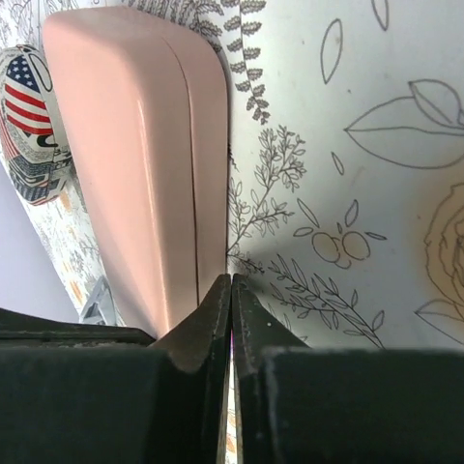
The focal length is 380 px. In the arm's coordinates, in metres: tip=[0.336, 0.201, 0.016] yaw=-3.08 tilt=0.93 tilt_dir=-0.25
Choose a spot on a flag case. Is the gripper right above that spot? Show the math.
Flag case: pixel (26, 116)
Going straight down, the gripper lands at: (230, 285)
Error right in the picture: about -0.133 m
Error up in the picture: about 0.041 m
Picture right, in the arm's axes = (cos(yaw), sin(yaw)) = (cos(-3.08), sin(-3.08)) = (-0.998, -0.062)
Picture up, in the arm's axes = (-sin(yaw), cos(yaw)) = (0.062, -0.998)
Move = error right * picture right + error up * picture up = -0.133 * (-0.998, -0.062) + 0.041 * (0.062, -0.998) = (0.135, -0.033) m
Target = tip + move = (0.336, 0.201) + (0.135, -0.033) = (0.471, 0.168) m
Length of the move = sqrt(0.135^2 + (-0.033)^2) = 0.139 m
Lined up (within 0.02 m)? 0.139 >= 0.02, so no
